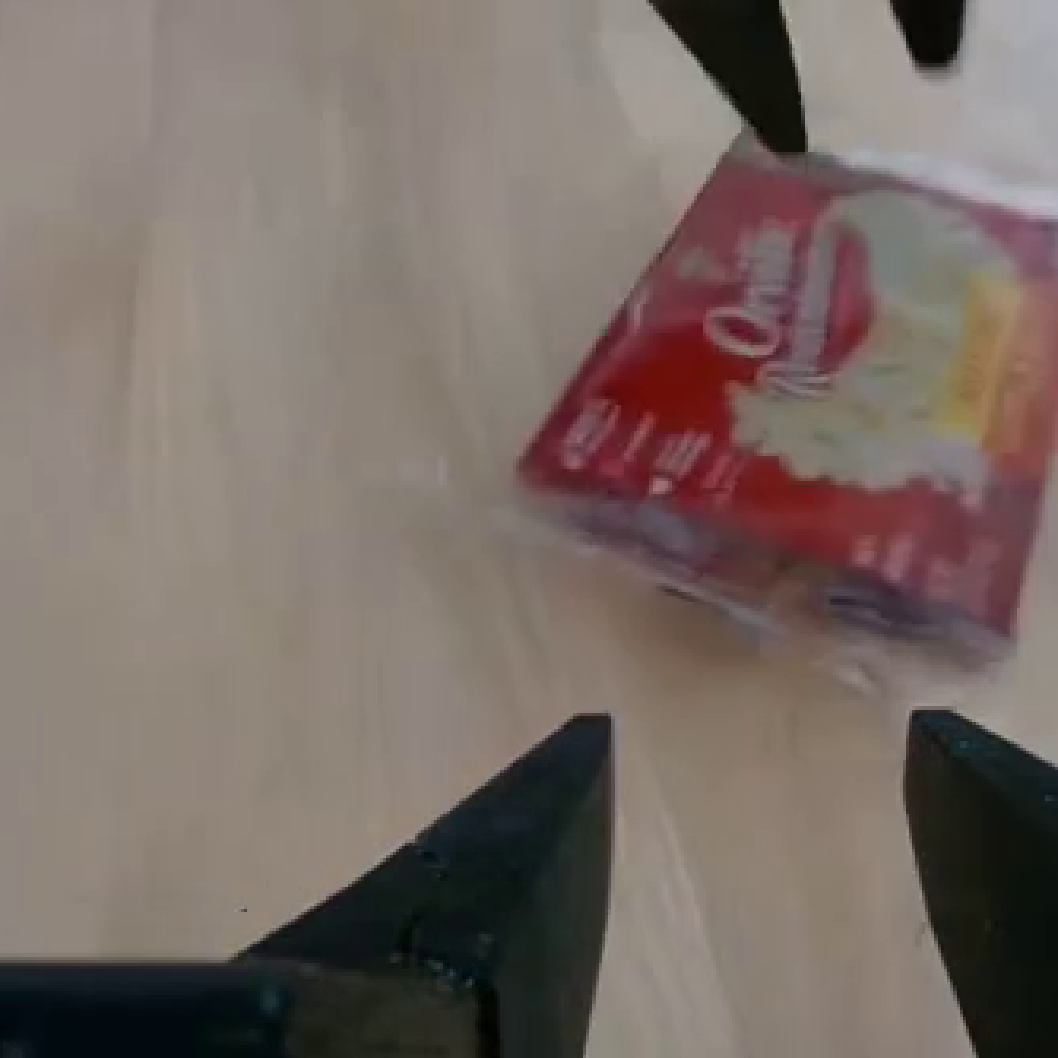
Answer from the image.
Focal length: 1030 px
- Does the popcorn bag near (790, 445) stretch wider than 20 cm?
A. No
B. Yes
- A. No
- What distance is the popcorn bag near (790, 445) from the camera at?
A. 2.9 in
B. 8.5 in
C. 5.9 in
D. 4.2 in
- B. 8.5 in
